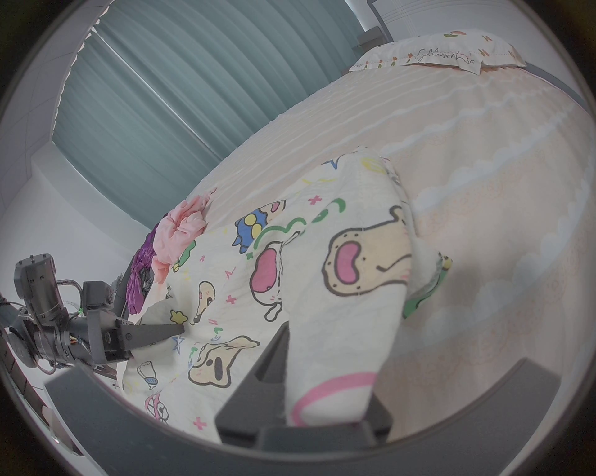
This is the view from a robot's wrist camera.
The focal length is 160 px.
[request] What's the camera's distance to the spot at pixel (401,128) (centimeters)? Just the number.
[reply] 14.5
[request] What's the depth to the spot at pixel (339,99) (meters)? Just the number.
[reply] 0.362
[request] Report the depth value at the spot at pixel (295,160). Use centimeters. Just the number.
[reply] 24.3
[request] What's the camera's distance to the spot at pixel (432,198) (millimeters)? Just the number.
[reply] 88
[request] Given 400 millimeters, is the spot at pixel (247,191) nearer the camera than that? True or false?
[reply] true
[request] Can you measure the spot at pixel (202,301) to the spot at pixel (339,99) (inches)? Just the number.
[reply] 22.2
